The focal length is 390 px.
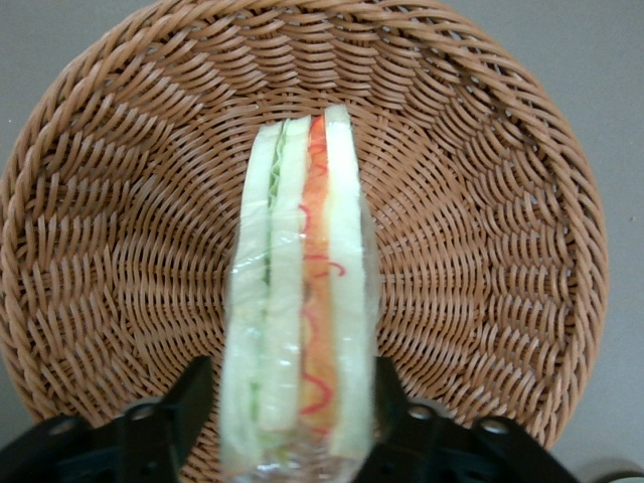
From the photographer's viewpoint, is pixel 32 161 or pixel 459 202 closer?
pixel 32 161

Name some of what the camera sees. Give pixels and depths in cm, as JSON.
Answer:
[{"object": "sandwich", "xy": [299, 302], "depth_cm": 13.5}]

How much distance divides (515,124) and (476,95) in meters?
0.02

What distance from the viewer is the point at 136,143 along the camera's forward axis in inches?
7.99

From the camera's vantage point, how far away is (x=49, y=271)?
7.83 inches

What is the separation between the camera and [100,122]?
7.20 inches

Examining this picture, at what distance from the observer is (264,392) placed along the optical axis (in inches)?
5.02

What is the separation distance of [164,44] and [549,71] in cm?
20.5

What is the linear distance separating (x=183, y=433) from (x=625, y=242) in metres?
0.26

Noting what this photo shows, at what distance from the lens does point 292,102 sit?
0.21m

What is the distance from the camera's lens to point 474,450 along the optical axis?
102 millimetres

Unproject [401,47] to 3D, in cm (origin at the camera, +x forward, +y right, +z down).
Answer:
(17.3, 3.4, -8.9)

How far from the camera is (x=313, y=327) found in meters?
0.13

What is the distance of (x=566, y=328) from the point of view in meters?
0.19

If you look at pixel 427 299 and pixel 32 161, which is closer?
pixel 32 161

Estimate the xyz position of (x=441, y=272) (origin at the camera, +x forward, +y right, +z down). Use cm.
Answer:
(22.2, 6.6, 1.4)

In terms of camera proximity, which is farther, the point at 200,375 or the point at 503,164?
the point at 503,164

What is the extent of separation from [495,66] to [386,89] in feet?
0.17
